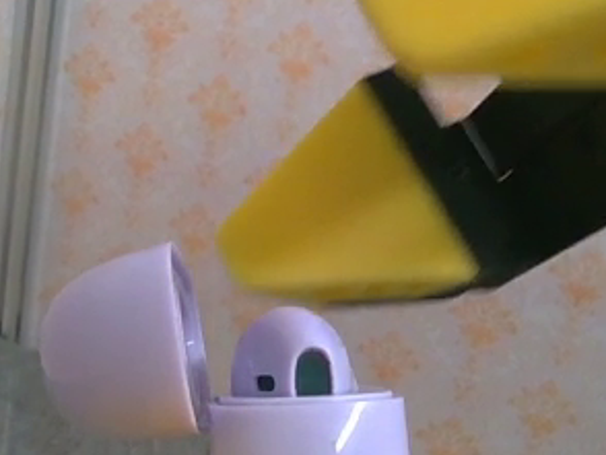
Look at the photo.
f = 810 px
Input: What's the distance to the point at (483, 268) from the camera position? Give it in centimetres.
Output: 19.8 cm
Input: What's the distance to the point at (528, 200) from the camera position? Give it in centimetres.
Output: 20.1 cm
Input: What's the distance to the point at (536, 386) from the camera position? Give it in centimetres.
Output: 68.8 cm
